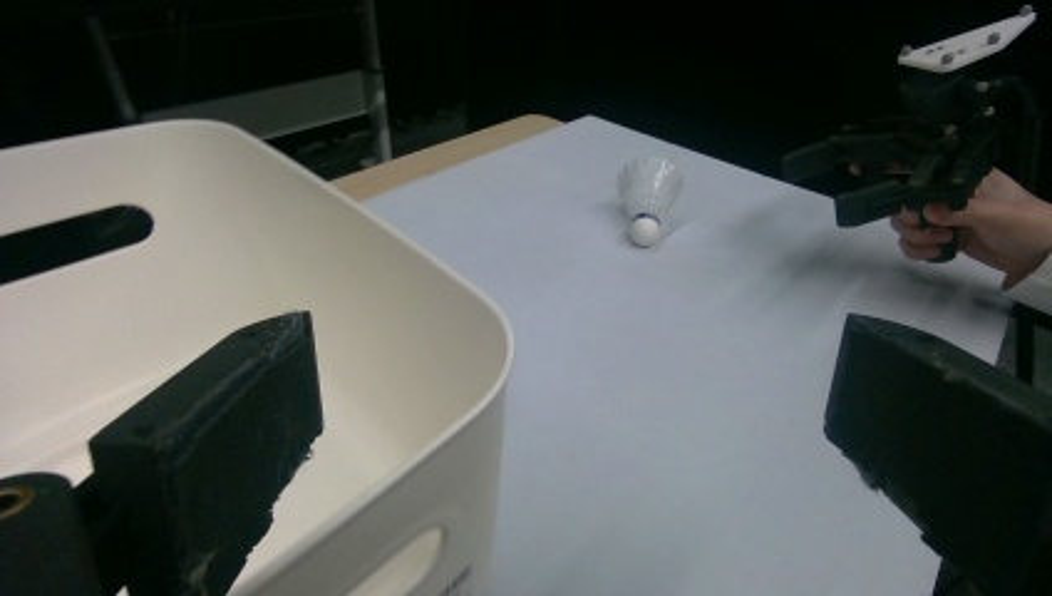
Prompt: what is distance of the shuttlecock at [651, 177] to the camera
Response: 49.5 centimetres

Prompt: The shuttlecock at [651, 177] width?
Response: 5.1 centimetres

